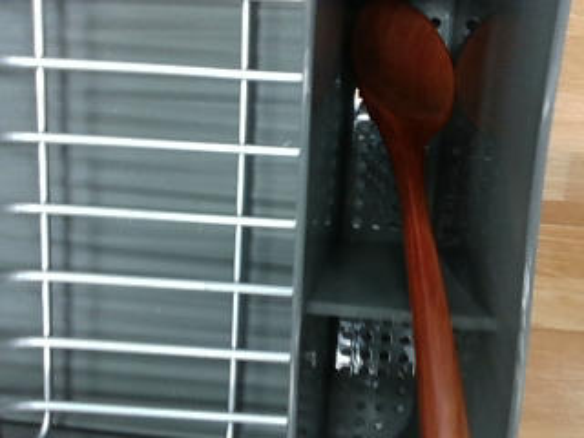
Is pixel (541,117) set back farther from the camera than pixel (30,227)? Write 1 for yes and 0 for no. 0
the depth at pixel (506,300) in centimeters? 13.7
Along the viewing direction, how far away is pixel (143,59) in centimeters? 24.2
